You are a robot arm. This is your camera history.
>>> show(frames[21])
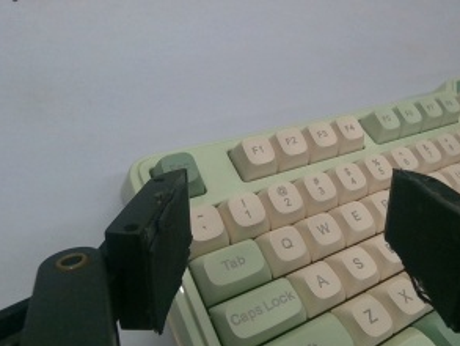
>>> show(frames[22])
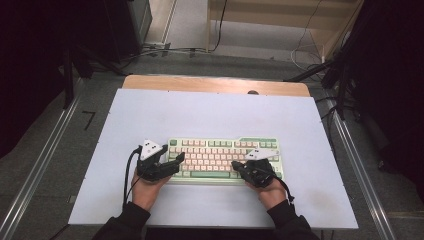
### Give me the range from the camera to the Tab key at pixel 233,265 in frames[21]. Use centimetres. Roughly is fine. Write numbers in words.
twelve centimetres

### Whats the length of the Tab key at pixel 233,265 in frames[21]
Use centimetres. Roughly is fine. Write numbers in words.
three centimetres

